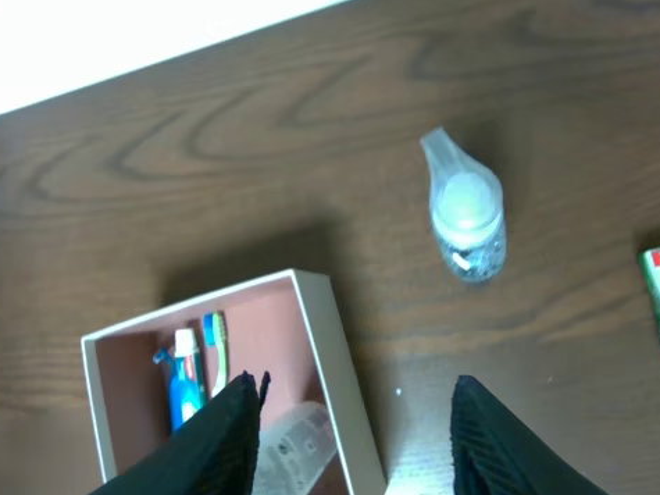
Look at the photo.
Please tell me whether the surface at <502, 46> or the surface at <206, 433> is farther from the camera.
The surface at <502, 46>
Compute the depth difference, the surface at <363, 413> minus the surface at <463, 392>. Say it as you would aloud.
Twenty-nine centimetres
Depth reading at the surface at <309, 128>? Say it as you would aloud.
Forty-four centimetres
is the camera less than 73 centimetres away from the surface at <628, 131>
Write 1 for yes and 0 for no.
1
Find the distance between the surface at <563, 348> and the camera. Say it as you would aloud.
Thirty-five centimetres
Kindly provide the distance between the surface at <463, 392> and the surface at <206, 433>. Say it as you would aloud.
Five centimetres
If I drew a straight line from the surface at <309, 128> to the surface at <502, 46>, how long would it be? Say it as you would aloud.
Nineteen centimetres
